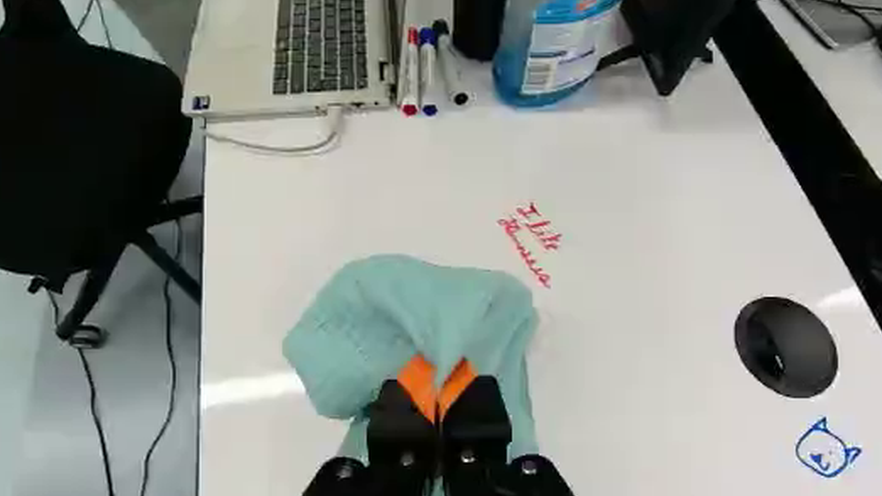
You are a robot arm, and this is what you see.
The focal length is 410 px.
If the black round cap located at (x=788, y=350) is nudged a bit to the left in the camera view, does the horizontal gap between it and the blue-liquid bottle located at (x=558, y=27) shrink?
yes
If someone pokes the left side of the open laptop from the camera's perspective, does it slide farther or closer with respect to the black round cap located at (x=788, y=350)?
closer
If the blue-liquid bottle located at (x=558, y=27) is tapped gently on its right side as the camera sees it, so it shifts a bit, are the open laptop and the blue-liquid bottle located at (x=558, y=27) further apart or closer together afterwards?
closer together
